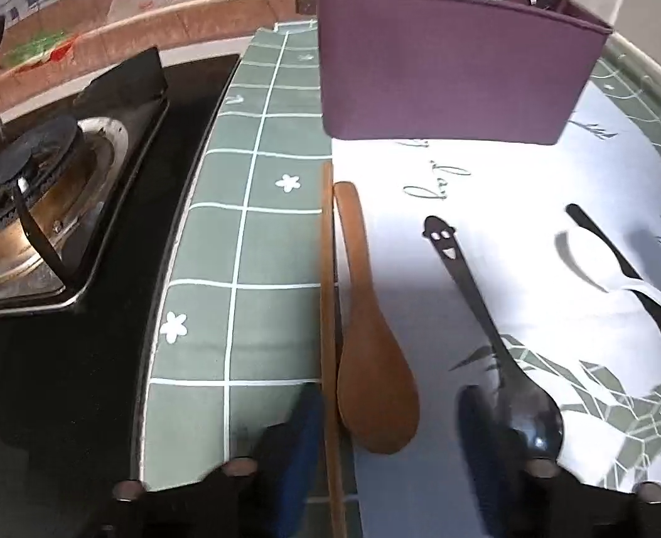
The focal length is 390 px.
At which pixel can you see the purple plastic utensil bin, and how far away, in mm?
(450, 68), 199 mm

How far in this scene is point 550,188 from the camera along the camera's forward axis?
217 millimetres

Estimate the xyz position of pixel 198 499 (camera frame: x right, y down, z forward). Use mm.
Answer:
(-30, 47, 68)

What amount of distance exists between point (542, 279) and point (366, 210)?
0.10 meters

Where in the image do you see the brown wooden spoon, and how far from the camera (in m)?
(372,345), 0.148 m

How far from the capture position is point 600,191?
0.710ft

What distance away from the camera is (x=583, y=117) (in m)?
0.28

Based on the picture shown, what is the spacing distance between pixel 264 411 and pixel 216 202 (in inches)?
4.62

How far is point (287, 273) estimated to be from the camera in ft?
0.60

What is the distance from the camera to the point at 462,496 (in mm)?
119

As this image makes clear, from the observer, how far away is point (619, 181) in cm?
22.4

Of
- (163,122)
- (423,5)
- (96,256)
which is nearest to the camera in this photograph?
(423,5)

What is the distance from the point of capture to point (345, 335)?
15.6 cm

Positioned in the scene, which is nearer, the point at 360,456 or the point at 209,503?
the point at 209,503

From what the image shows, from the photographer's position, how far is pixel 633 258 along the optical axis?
0.18 meters

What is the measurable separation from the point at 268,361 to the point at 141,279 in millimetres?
82

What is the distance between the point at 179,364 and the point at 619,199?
286 mm

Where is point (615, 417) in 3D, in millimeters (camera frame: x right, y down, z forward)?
(125, 66, 128)

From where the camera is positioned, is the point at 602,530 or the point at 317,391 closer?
the point at 602,530
